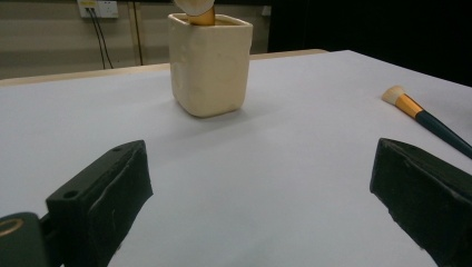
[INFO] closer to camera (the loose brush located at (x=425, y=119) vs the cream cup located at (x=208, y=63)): cream cup
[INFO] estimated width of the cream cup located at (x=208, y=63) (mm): 96
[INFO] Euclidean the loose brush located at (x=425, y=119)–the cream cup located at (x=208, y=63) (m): 0.306
